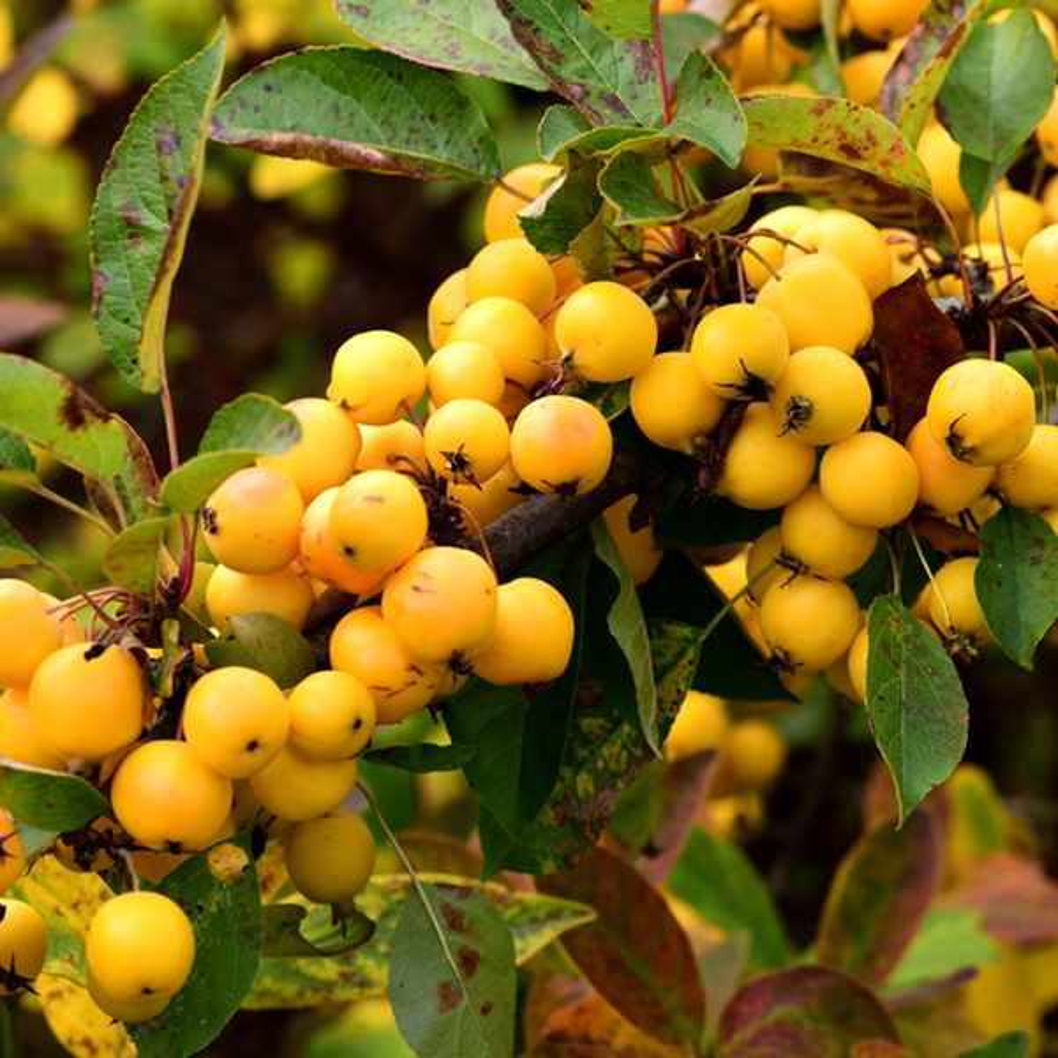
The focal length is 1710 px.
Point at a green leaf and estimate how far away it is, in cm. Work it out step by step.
Pixel: (149, 214)
Edge pixels: (117, 365), (223, 27)
Apparent span = sqrt((223 - 117)**2 + (365 - 27)**2) = 354 px
Physical span ~ 6.0 cm
Depth = focal length * physical span / apparent span = 1710 * 6.0 / 354 = 29.0 cm
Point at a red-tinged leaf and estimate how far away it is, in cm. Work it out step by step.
Pixel: (633, 949)
Edge pixels: (581, 864), (695, 1048)
Apparent span = sqrt((695 - 581)**2 + (1048 - 864)**2) = 216 px
Physical span ~ 5.3 cm
Depth = focal length * physical span / apparent span = 1710 * 5.3 / 216 = 42.0 cm
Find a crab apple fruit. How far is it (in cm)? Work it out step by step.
Pixel: (87, 700)
Edge pixels: (46, 752), (129, 653)
Apparent span = sqrt((129 - 46)**2 + (752 - 653)**2) = 129 px
Physical span ~ 2.0 cm
Depth = focal length * physical span / apparent span = 1710 * 2.0 / 129 = 26.5 cm
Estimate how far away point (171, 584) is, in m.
0.291
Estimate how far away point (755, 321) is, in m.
0.292
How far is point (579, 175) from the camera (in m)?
0.305
